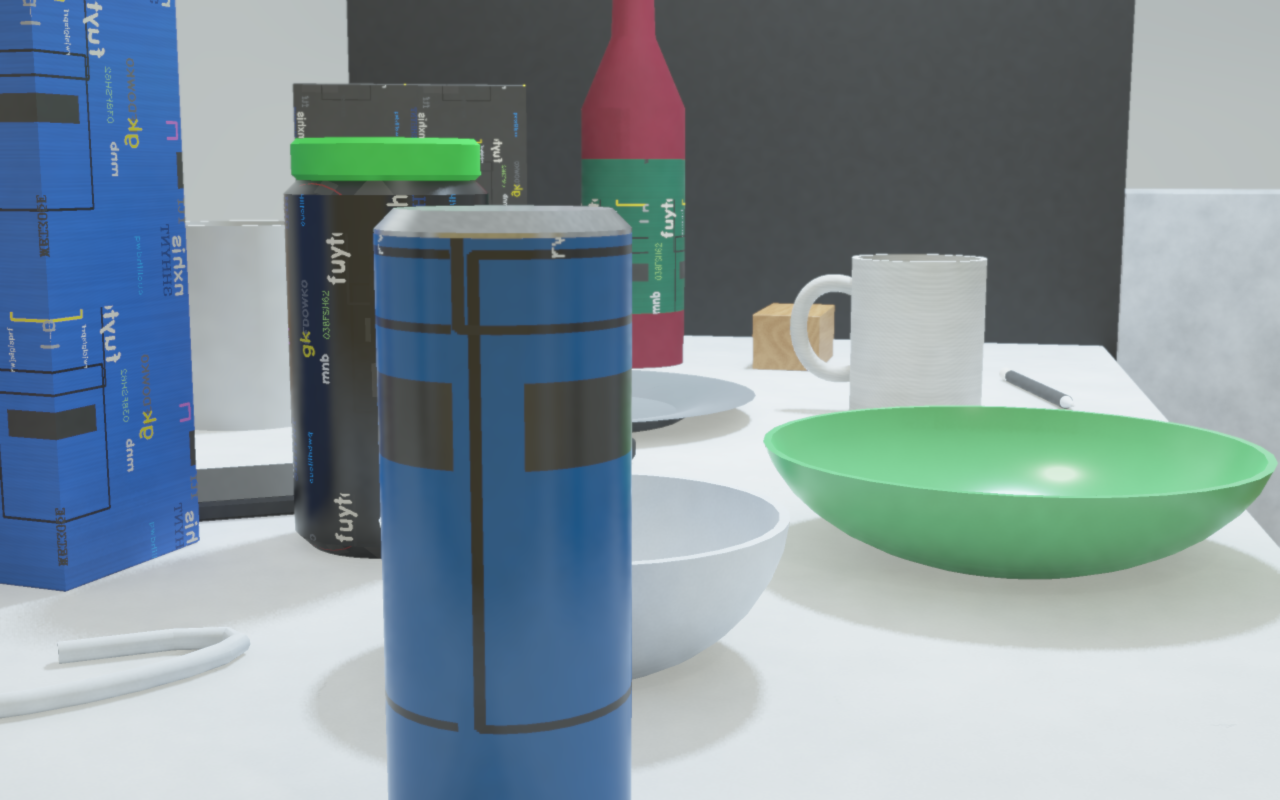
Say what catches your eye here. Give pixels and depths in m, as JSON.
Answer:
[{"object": "block", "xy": [778, 341], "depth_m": 1.056}, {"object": "pen", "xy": [1037, 388], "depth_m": 0.931}]

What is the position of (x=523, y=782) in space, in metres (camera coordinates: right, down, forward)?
(-0.023, 0.077, 0.296)

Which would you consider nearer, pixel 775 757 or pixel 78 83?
pixel 775 757

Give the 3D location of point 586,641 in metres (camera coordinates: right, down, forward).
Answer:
(-0.011, 0.049, 0.298)

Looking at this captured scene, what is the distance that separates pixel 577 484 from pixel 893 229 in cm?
97.8

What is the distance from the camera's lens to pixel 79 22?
19.32 inches

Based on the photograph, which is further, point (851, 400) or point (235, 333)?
point (851, 400)

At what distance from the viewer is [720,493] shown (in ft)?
1.535

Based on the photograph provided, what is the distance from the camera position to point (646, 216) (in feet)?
3.448

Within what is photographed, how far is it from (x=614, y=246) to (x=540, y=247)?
18 millimetres

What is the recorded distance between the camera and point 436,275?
0.926ft

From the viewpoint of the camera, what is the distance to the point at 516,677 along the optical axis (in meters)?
0.292

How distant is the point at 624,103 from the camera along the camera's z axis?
1.039 meters

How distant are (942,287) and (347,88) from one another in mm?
444

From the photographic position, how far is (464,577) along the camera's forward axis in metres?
0.290

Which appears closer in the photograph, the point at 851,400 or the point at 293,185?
the point at 293,185

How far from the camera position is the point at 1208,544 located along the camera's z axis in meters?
0.567

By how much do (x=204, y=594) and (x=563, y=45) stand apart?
0.854m
